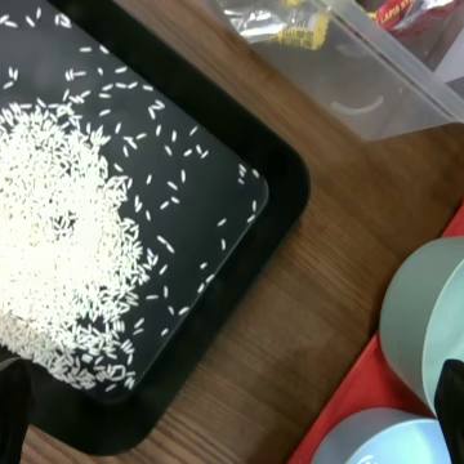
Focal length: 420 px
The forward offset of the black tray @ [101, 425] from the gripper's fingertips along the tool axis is 8.4 centimeters.
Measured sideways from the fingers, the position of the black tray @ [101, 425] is 7.2 centimeters left.
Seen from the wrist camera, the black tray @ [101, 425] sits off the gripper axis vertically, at 11.9 centimeters down.
